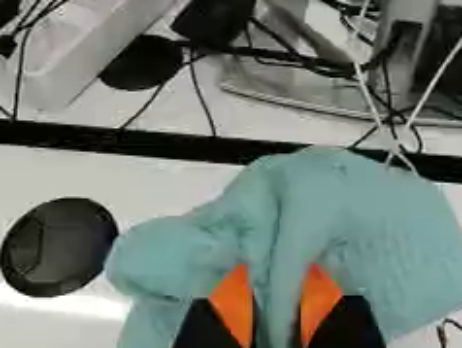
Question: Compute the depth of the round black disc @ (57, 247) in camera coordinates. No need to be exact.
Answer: About 14 inches.

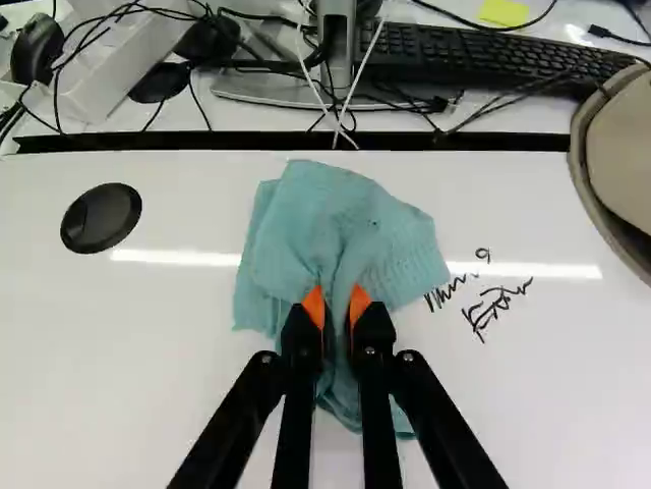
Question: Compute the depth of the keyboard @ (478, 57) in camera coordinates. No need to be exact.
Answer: About 12 inches.

